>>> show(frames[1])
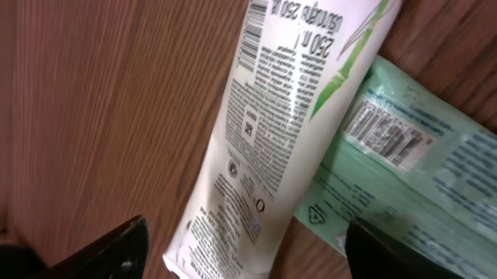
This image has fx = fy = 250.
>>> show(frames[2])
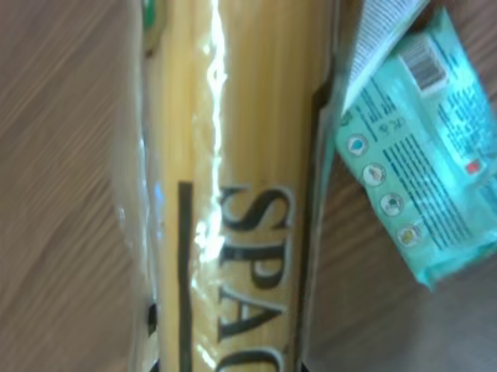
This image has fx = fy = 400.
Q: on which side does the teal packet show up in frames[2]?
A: right
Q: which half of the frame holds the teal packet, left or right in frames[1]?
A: right
